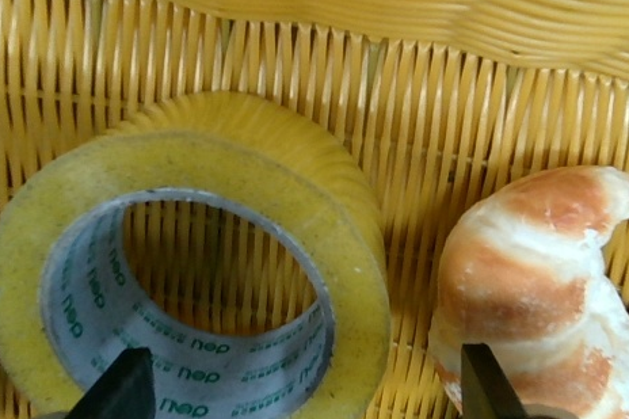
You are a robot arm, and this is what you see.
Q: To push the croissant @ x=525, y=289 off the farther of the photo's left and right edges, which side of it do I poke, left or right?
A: Right.
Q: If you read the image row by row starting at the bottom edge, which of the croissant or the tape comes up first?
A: The tape.
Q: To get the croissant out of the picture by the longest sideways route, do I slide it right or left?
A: Left.
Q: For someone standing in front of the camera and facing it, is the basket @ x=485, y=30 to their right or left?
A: Left.
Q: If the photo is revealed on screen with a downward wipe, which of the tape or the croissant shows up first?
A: The croissant.
